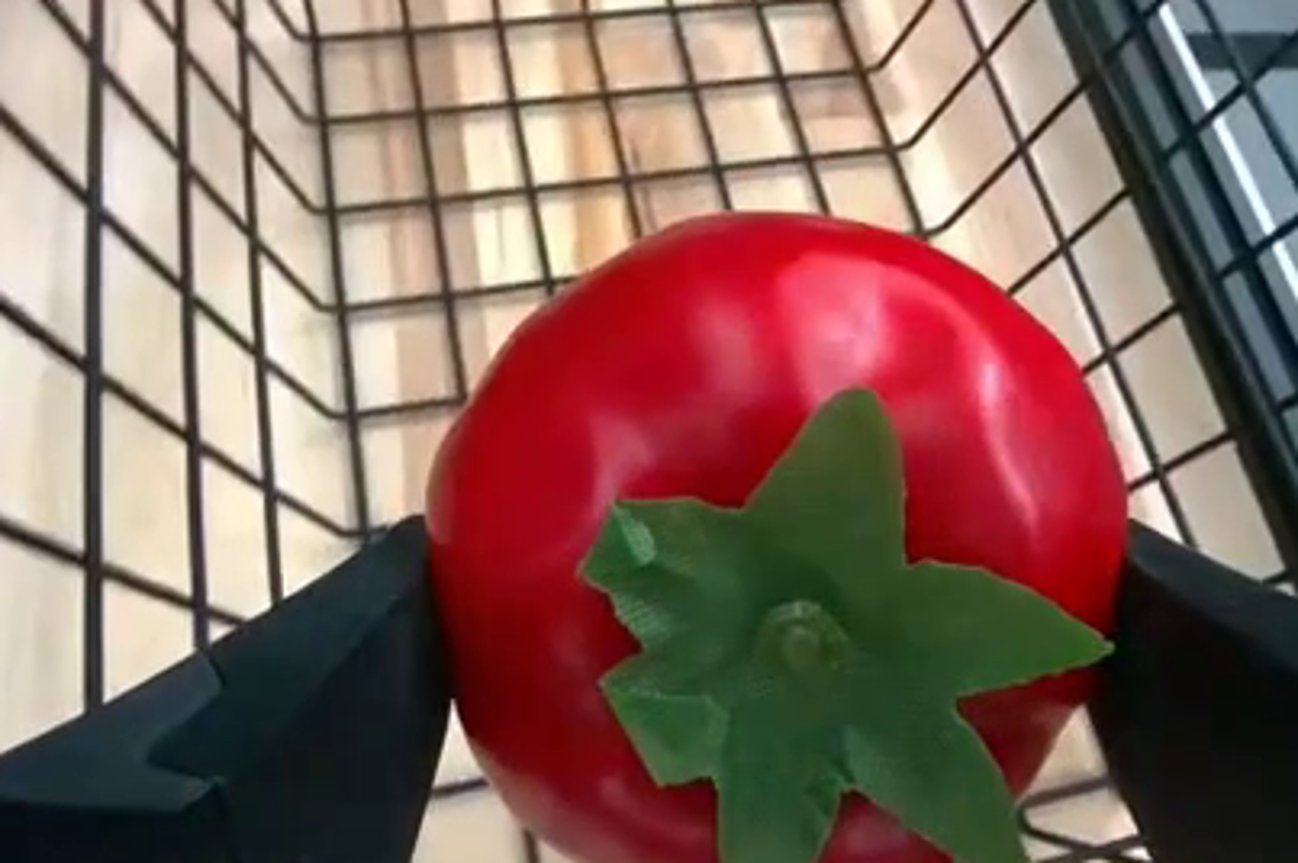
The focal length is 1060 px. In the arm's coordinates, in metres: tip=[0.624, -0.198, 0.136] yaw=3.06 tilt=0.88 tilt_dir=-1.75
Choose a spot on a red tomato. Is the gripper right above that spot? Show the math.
Red tomato: at (777, 565)
Spot straight below the gripper: (793, 574)
Offset right in the image ≈ -0.007 m
Offset up in the image ≈ -0.009 m
Image right, in the arm's axes = (cos(yaw), sin(yaw)) = (cos(3.06), sin(3.06)) = (-0.997, 0.082)
Image up, in the arm's axes = (-sin(yaw), cos(yaw)) = (-0.082, -0.997)
Move = offset right × image right + offset up × image up = -0.007 × (-0.997, 0.082) + (-0.009) × (-0.082, -0.997) = (0.008, 0.008) m
New position = tip + move = (0.624, -0.198) + (0.008, 0.008) = (0.632, -0.190) m
Distance to move = √(0.008² + 0.008²) = 0.011 m
Lined up (within 0.02 m)? 0.011 < 0.02, so yes
